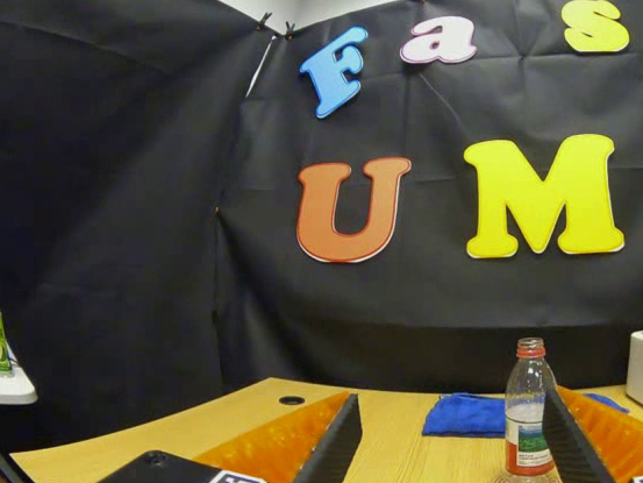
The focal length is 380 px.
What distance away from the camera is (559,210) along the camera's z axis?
1.978ft

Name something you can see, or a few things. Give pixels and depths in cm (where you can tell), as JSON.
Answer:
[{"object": "blue cloth", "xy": [469, 414], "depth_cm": 51.2}, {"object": "clear water bottle", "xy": [528, 421]}]

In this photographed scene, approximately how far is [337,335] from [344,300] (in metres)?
0.092

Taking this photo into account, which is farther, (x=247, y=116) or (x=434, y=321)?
(x=247, y=116)

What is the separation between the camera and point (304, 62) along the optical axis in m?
1.091

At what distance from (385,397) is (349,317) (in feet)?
0.686

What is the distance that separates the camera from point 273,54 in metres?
1.168

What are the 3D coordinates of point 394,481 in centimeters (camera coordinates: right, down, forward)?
(5.7, 33.9, 36.6)

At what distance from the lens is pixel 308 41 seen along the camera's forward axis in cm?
110.9

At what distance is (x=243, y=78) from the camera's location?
44.33 inches

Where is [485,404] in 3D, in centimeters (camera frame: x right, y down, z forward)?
(26.2, 33.1, 54.1)

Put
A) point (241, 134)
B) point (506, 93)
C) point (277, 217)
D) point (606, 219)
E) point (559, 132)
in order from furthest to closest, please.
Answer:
point (241, 134) > point (277, 217) > point (506, 93) > point (559, 132) > point (606, 219)

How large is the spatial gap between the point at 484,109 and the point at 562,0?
47.2cm

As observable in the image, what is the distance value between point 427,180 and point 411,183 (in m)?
0.039

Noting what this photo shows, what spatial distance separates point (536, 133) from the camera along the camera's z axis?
2.132 ft

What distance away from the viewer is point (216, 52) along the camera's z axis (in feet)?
3.443

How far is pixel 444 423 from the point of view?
499mm

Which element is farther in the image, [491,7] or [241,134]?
[241,134]
